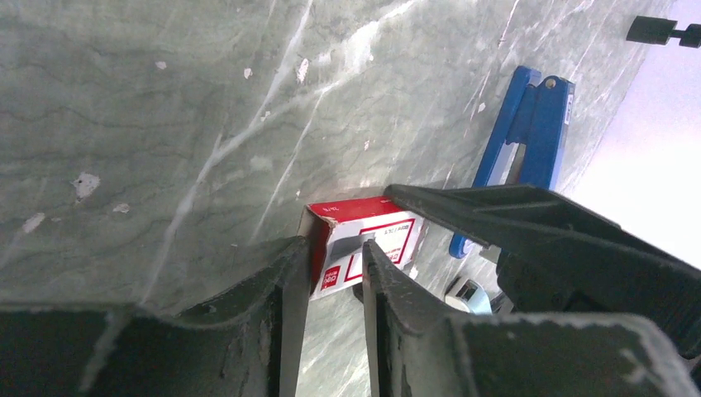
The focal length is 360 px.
I want to know the distance between the gripper fingertips and the blue stapler. Round it.
Answer:
That's about 17 centimeters.
Where along the depth axis is the box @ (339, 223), counting from the camera? Round it.
Answer:
Looks like 14 centimeters.
